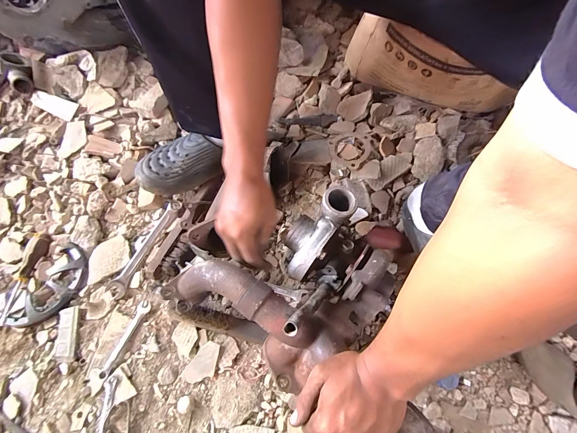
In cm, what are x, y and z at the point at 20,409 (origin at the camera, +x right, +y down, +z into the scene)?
(-41.0, 29.5, 45.7)

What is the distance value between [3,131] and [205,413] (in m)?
0.775

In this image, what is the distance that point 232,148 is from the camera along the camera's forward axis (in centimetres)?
40.6

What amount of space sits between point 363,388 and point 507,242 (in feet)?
0.773

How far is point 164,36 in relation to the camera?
42.3 cm

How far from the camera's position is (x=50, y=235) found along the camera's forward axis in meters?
0.587

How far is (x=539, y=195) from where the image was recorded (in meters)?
0.127

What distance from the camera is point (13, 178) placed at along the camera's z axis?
2.156ft

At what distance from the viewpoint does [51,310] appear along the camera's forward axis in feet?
1.670

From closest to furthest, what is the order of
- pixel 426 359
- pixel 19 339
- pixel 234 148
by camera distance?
pixel 426 359 < pixel 234 148 < pixel 19 339

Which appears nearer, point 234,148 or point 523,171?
point 523,171

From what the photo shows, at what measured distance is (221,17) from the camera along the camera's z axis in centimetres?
33.7

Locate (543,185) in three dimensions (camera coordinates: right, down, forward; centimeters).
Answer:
(10.6, -1.3, 12.4)

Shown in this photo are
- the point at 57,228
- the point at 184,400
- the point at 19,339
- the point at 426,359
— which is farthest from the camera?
the point at 57,228

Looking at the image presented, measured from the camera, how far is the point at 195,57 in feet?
1.474

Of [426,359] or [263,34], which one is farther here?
[263,34]

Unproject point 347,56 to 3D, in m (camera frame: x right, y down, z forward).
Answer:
(0.135, -0.368, 0.687)

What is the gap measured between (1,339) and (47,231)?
0.201 metres

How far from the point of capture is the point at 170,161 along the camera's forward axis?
1.863 ft

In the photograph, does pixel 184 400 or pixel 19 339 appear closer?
pixel 184 400

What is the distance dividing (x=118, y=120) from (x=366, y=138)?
1.877ft

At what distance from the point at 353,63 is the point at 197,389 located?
70.1 centimetres

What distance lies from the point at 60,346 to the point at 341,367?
46.3cm
